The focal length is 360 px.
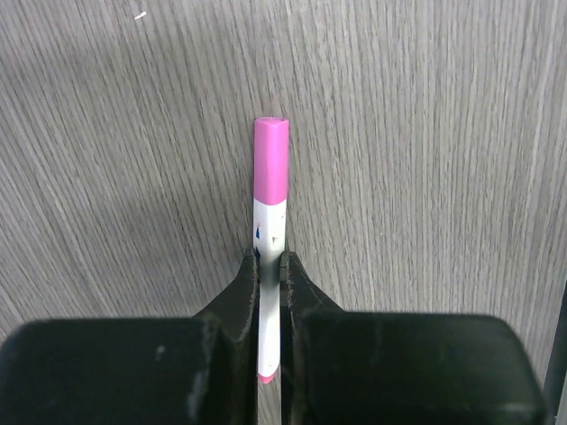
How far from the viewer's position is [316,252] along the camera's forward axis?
15.6 centimetres

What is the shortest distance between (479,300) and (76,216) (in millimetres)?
191

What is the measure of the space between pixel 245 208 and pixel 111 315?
77mm

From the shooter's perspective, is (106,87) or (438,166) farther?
(438,166)

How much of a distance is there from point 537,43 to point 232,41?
0.115m

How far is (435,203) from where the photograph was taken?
15.4 cm

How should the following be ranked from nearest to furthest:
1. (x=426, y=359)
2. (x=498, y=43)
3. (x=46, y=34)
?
(x=426, y=359), (x=46, y=34), (x=498, y=43)

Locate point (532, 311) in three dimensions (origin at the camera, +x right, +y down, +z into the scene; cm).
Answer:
(13.4, 5.3, 18.9)

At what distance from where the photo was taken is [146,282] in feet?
0.492

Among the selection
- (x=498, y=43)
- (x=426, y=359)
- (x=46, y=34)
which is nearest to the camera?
(x=426, y=359)

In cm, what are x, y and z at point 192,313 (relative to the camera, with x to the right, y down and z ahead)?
(-4.1, 4.6, 16.0)

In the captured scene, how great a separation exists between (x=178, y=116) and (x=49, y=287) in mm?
91

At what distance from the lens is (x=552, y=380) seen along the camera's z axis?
0.215 meters

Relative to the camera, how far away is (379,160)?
143 millimetres

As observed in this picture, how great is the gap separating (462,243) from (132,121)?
15.1cm

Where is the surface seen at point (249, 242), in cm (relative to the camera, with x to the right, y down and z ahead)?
(-1.4, 1.3, 14.9)

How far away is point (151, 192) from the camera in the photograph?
0.135 meters

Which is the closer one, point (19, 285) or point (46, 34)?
point (46, 34)

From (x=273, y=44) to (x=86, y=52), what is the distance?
0.202ft

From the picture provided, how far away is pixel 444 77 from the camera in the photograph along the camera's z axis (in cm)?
13.3

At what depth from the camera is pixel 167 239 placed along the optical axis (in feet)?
0.471

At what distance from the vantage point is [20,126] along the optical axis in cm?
12.0
